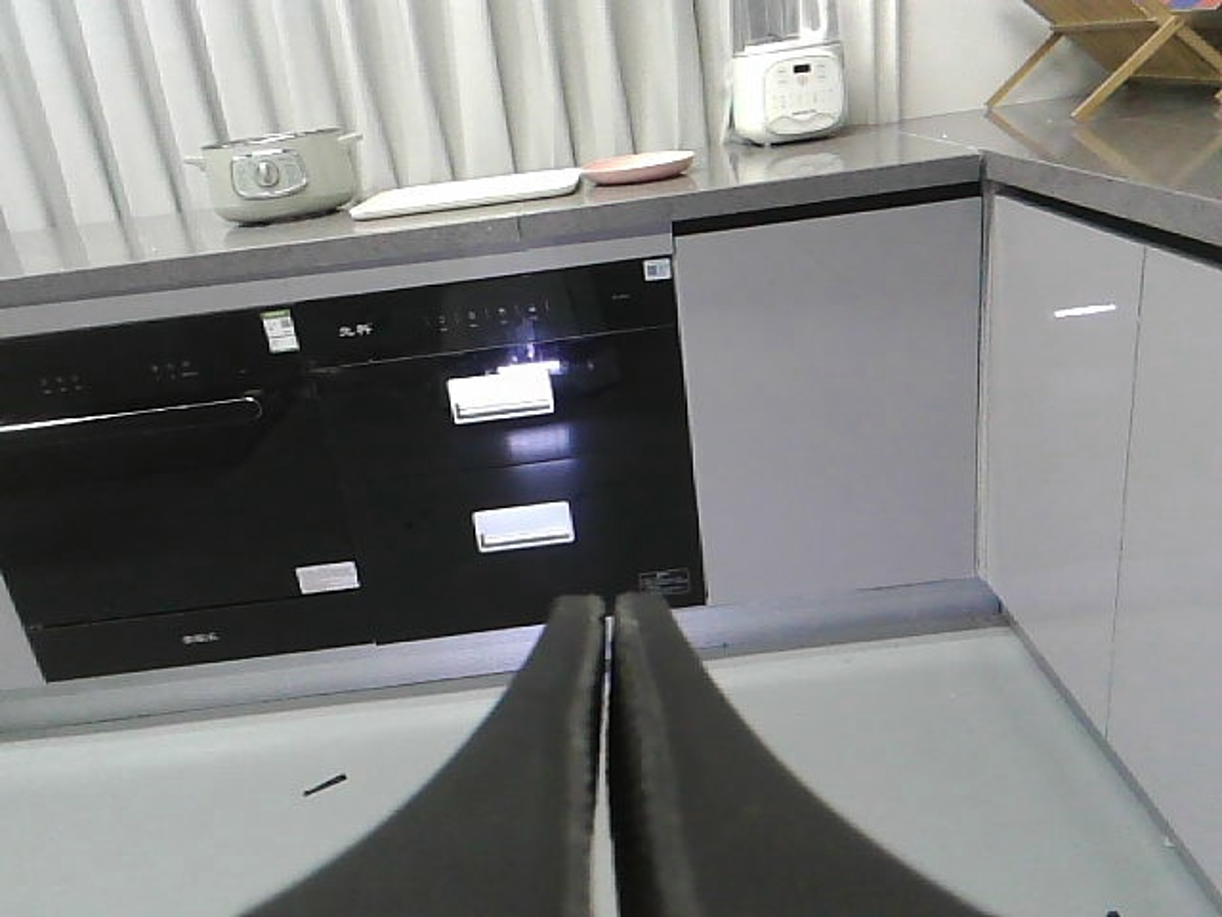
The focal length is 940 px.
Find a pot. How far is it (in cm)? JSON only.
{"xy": [273, 176], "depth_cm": 157.7}
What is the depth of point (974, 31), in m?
1.895
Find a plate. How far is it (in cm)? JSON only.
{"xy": [638, 167], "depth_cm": 153.9}
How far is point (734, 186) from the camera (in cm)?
138.7
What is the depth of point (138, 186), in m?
2.005
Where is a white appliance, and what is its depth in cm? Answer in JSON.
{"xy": [787, 81], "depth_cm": 173.4}
